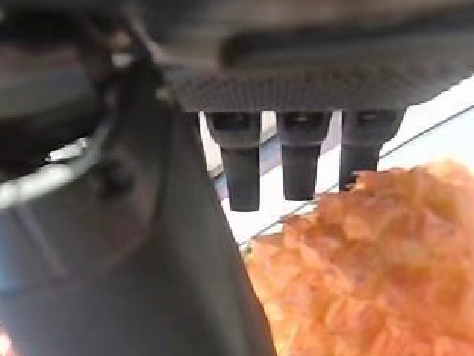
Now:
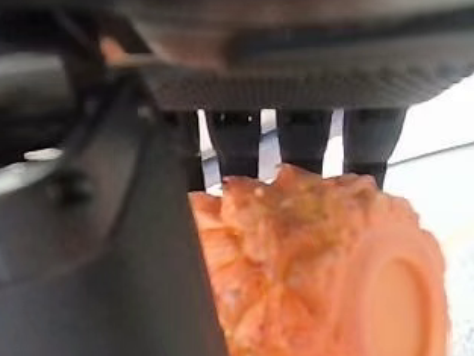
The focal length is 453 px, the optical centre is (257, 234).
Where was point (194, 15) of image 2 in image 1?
on the gripper
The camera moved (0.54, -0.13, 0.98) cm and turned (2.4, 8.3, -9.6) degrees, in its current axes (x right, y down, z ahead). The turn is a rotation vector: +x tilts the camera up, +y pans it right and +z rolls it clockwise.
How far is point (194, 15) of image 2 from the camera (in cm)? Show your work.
In image 1: it moves with the camera, so can't triangulate
Depth by eye ≈ 4.6 cm
